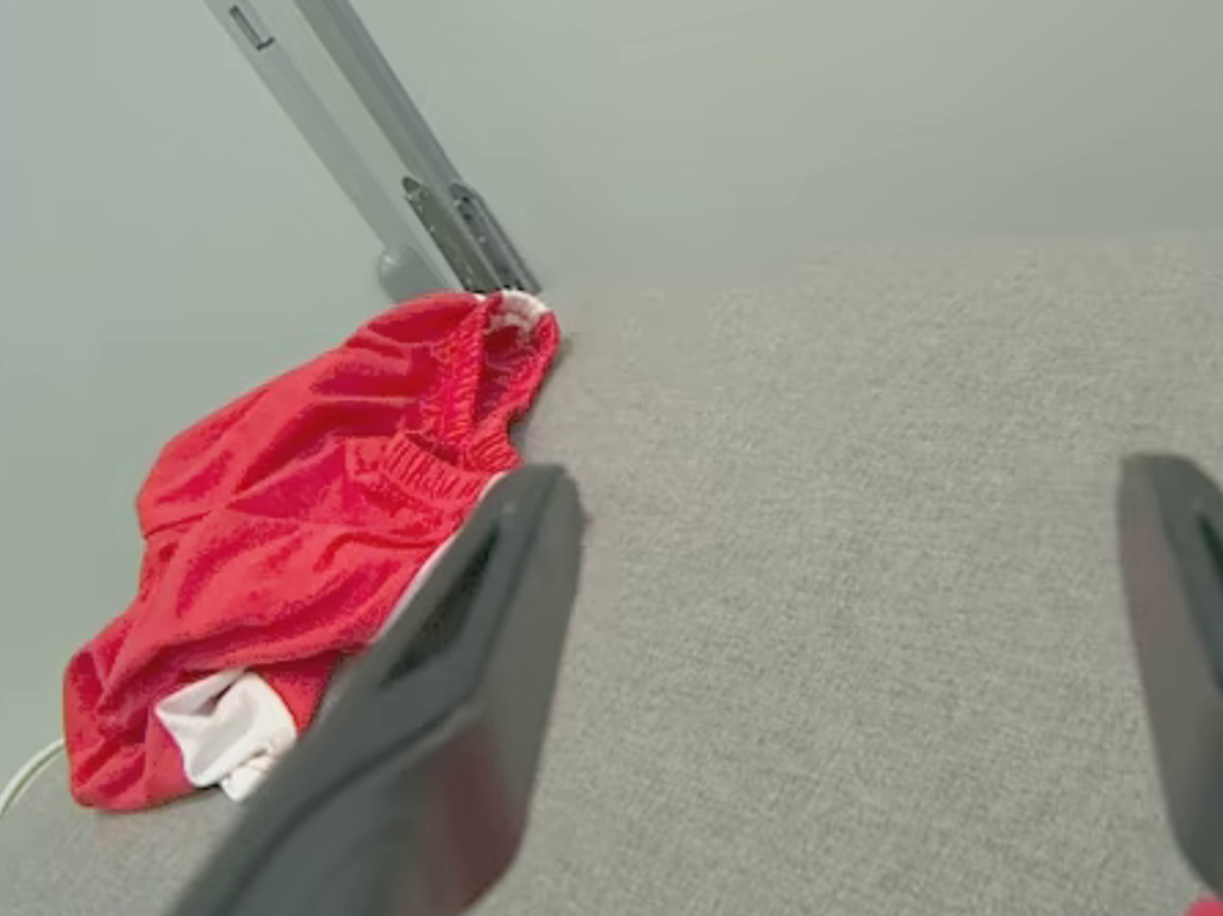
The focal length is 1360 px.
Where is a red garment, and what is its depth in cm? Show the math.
Location: (324, 475)
Edges: (72, 788), (469, 294)
Apparent size = sqrt((469 - 72)**2 + (788 - 294)**2) = 634 px
Actual size ~ 23.9 cm
Depth = focal length * actual size / apparent size = 1360 * 23.9 / 634 = 51.3 cm
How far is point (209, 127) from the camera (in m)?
1.00
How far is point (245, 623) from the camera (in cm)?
44.6
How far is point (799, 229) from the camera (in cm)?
99.8
